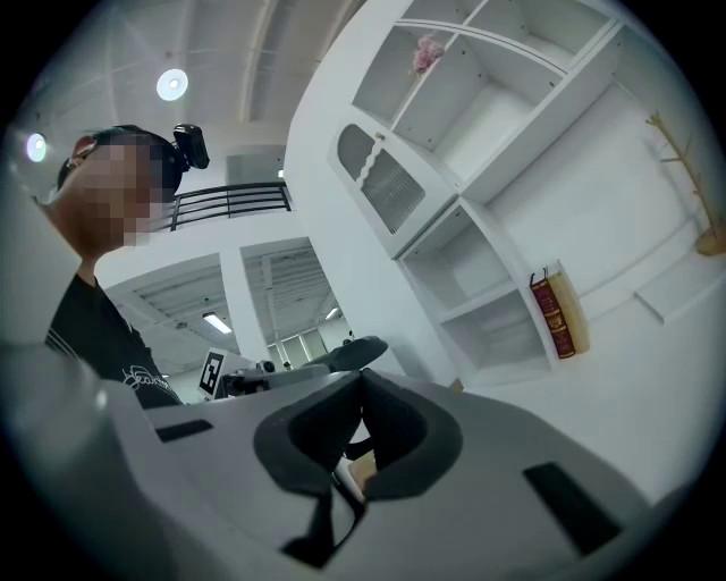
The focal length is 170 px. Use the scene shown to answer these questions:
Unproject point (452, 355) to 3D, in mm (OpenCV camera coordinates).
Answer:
(285, 218, 486)

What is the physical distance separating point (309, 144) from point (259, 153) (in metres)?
2.433

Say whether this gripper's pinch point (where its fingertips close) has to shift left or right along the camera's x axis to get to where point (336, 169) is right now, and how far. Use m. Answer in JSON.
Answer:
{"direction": "left", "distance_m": 0.112}

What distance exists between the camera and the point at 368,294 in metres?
1.235

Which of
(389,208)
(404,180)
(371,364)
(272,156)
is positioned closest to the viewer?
(404,180)

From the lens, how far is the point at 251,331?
4.104 feet

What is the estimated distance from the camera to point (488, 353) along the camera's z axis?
54.6 cm

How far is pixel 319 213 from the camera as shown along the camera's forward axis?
1.551 meters

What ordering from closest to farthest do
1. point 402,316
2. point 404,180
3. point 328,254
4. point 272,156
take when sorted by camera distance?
point 404,180 < point 402,316 < point 328,254 < point 272,156

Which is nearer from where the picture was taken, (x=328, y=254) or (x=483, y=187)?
(x=483, y=187)

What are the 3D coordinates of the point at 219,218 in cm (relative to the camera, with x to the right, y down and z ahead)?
(-195.9, -94.4, 186.1)

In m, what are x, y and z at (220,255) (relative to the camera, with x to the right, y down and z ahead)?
(-1.395, -0.308, 1.397)

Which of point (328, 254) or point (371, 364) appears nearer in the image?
point (371, 364)

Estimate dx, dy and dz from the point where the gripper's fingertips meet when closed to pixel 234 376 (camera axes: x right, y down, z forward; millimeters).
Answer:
(-137, 47, 47)

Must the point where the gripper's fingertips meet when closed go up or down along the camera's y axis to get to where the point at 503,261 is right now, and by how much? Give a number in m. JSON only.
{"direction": "up", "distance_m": 0.110}

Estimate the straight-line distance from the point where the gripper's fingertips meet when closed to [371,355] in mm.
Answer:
737

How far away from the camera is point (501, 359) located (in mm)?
468

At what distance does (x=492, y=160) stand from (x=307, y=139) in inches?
72.51

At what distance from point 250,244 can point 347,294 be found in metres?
1.170

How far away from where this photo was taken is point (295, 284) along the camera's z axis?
3.272 meters

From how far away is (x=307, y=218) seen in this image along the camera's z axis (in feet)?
6.006

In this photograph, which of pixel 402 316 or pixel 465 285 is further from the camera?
pixel 402 316

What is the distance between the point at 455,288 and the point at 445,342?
23.7 centimetres

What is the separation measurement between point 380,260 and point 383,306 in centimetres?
30.9

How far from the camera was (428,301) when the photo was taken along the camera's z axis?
528mm

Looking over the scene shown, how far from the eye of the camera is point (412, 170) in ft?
1.358

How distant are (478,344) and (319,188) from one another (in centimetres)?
163.6
